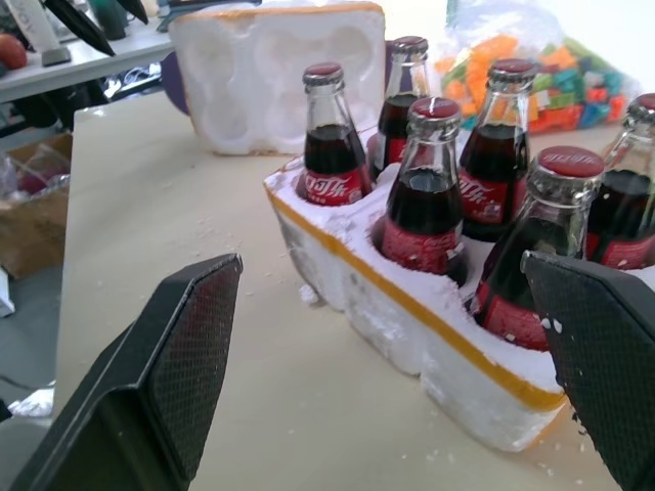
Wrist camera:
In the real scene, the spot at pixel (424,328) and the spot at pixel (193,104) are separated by 432 mm, point to point.
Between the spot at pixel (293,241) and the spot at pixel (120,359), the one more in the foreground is the spot at pixel (120,359).
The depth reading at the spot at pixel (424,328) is 227 mm.
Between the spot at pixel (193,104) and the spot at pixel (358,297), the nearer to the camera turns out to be the spot at pixel (358,297).
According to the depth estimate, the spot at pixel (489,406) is 212 mm from the camera.
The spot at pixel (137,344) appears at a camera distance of 63 mm.
